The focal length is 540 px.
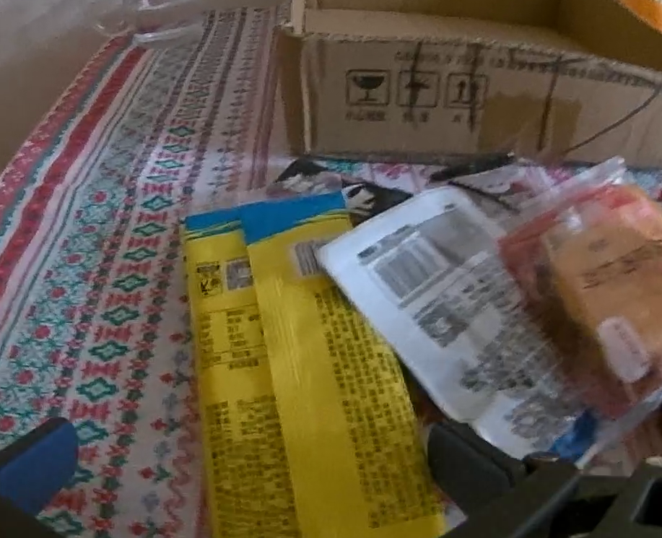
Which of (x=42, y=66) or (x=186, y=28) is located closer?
(x=186, y=28)

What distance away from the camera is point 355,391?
15.9cm

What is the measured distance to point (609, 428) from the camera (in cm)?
15.3

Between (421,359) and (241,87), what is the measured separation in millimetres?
248

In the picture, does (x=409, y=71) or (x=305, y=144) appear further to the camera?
(x=305, y=144)

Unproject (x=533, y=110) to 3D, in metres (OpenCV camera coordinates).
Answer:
(0.105, -0.081, 0.255)

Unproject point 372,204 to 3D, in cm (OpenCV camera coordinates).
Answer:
(1.8, -2.8, 23.1)

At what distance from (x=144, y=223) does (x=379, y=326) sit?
5.18 inches

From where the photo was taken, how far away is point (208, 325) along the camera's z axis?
0.581ft

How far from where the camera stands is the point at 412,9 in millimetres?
448

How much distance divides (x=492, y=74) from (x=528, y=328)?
0.429 feet

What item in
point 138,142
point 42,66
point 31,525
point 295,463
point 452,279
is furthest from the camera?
point 42,66

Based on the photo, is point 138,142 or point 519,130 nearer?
point 519,130

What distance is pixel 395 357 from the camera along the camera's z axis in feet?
0.561

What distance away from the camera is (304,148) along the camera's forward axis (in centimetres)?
27.5

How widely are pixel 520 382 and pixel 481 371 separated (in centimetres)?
1.4

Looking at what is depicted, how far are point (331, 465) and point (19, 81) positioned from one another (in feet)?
1.795

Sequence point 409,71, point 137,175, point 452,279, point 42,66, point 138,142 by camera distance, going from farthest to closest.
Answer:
point 42,66
point 138,142
point 137,175
point 409,71
point 452,279

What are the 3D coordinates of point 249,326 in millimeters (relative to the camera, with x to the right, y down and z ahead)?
(-27, 19, 175)

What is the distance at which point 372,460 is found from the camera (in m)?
0.145

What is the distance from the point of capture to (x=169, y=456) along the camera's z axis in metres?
0.159

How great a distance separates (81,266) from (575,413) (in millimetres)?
206

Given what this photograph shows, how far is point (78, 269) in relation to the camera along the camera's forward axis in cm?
22.0
